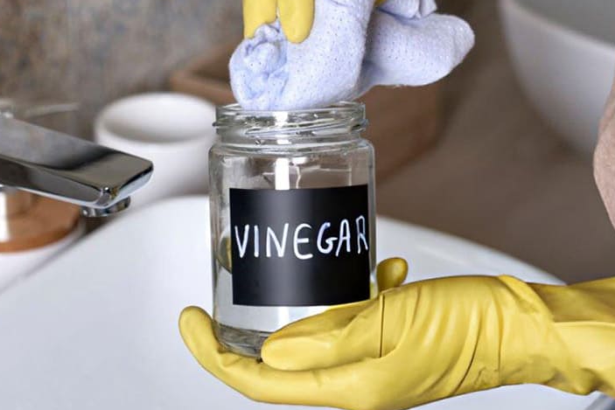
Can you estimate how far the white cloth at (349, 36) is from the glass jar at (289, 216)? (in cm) It comes to 10 centimeters.
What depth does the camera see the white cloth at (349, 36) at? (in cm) About 113 centimeters.
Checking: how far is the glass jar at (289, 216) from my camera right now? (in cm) I'd say 108 centimeters.
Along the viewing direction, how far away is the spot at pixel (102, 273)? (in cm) The camera is 141 centimeters from the spot at pixel (102, 273).
